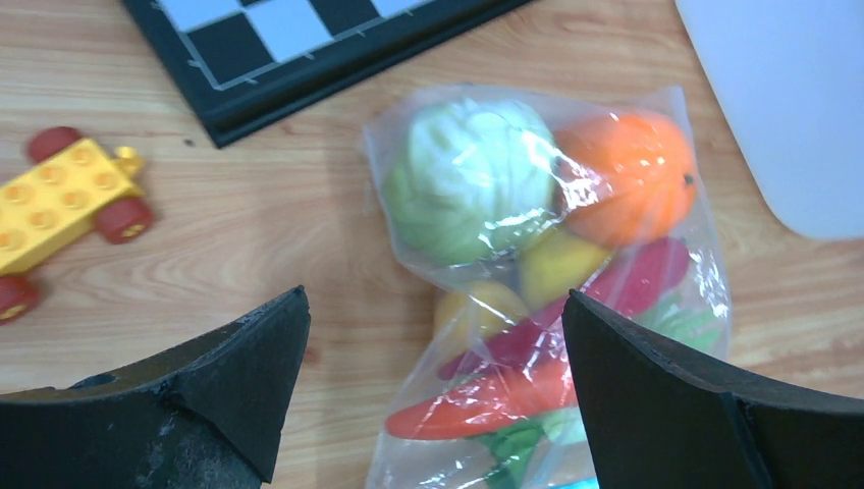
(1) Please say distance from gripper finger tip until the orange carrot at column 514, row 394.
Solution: 86 mm
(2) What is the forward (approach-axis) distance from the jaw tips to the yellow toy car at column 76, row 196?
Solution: 73 mm
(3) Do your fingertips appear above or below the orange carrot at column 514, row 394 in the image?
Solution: Above
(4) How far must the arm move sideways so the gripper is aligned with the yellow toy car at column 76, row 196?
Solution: Left 177 mm
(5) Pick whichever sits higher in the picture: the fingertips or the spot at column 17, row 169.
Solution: The spot at column 17, row 169
